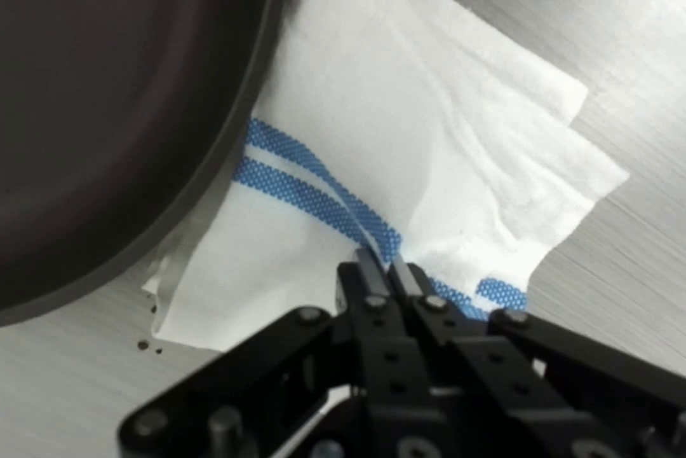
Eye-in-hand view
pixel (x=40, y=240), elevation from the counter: 18 millimeters.
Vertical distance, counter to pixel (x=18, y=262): 32 millimeters.
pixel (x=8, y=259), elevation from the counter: 30 millimeters.
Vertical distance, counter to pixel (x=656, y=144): 0 millimeters.
